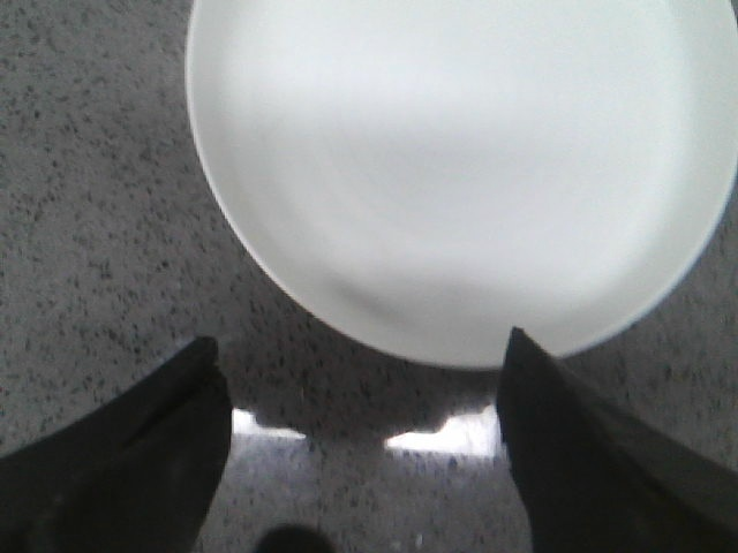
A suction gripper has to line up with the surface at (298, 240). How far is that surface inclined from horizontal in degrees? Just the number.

34

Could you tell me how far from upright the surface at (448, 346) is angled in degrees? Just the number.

41

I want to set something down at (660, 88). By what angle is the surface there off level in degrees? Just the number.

22

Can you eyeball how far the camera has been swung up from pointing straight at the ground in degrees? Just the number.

5

